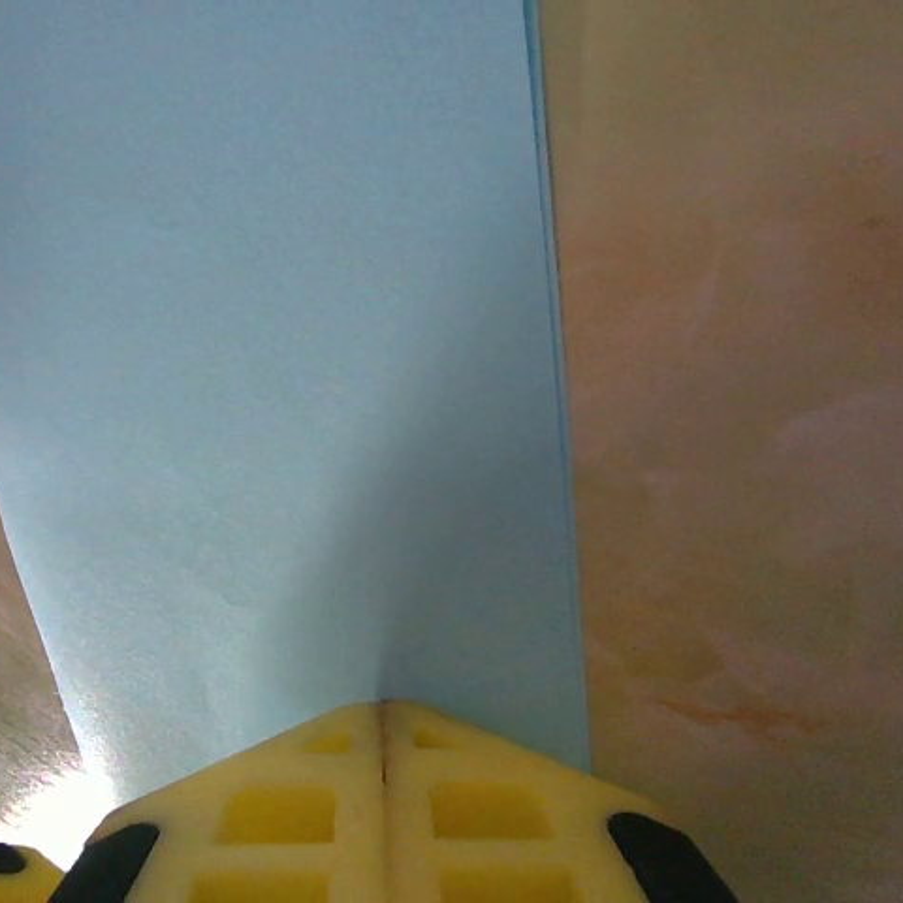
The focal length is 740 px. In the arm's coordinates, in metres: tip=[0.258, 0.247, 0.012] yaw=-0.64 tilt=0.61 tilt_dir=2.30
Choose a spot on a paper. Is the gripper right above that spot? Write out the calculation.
Paper: pixel (234, 245)
Spot straight below the gripper: (393, 729)
Offset right in the image ≈ -0.020 m
Offset up in the image ≈ 0.060 m
Image right, in the arm's axes = (cos(yaw), sin(yaw)) = (cos(-0.64), sin(-0.64)) = (0.802, -0.597)
Image up, in the arm's axes = (-sin(yaw), cos(yaw)) = (0.597, 0.802)
Move = offset right · image right + offset up · image up = -0.020 · (0.802, -0.597) + 0.060 · (0.597, 0.802) = (0.020, 0.060) m
Target = tip + move = (0.258, 0.247) + (0.020, 0.060) = (0.278, 0.307) m
Distance to move = √(0.020² + 0.060²) = 0.063 m
Lined up (within 0.02 m)? 0.063 ≥ 0.02, so no
